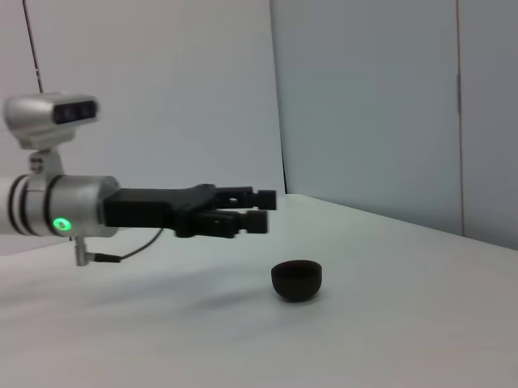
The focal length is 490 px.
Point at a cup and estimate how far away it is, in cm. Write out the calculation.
Pixel: (297, 280)
Edges: (272, 281), (321, 281)
Size in pixels = 321 - 272 = 49 px
Physical size ~ 4.8 cm
Depth = focal length * physical size / size in pixels = 490 * 4.8 / 49 = 48.0 cm
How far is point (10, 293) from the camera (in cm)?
57.7
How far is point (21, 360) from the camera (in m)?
0.42
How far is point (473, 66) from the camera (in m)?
0.58
